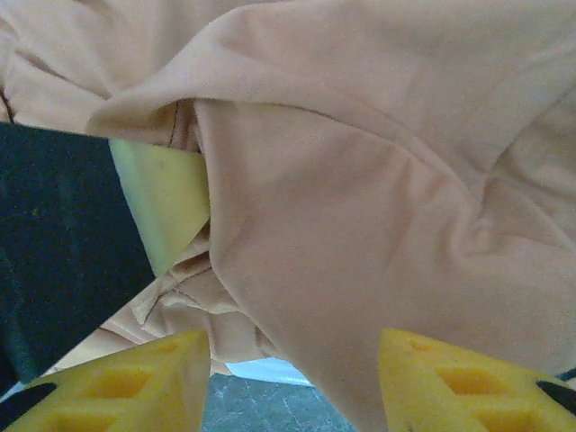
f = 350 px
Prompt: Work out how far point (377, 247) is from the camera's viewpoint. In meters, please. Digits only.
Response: 0.129

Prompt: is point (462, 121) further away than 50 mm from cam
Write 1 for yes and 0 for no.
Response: 1

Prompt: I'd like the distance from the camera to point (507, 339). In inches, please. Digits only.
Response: 4.6

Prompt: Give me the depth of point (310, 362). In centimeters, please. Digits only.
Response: 12.7

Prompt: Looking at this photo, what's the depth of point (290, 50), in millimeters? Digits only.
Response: 130

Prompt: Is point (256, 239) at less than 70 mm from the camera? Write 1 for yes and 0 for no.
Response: 0

